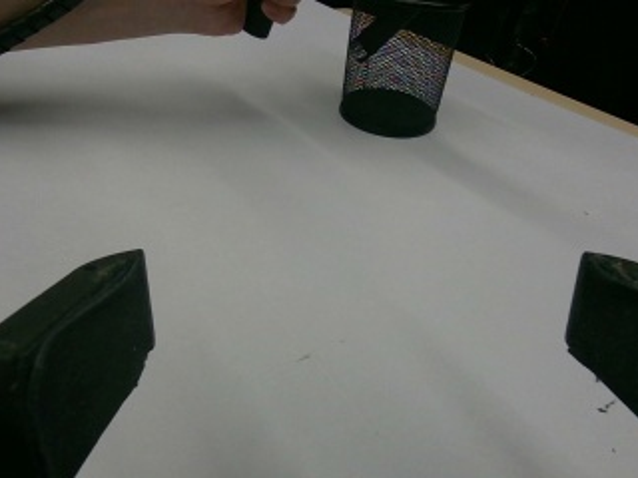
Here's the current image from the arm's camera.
Q: Depth to the cup at <393, 76>, please. Report lengths in centimetres. A rough figure will do. Just the number.
A: 31
Q: Compare point <164, 116> with point <136, 68>: which one is closer to the camera?
A: point <164, 116>
Q: What distance separates point <337, 24> from the camera in centimetres? A rough figure will do. Just the number.
A: 57
Q: quick q: point <555, 76> under 90 cm from the cam?
A: nope
Q: If I drew a straight line from point <164, 116> to the cup at <393, 76>, how long would it be in centimetres? A rough figure will do. Just the number.
A: 18
Q: How far is point <134, 48> from where the picture was taken in centimetres? A rough figure will do. Just the number.
A: 44
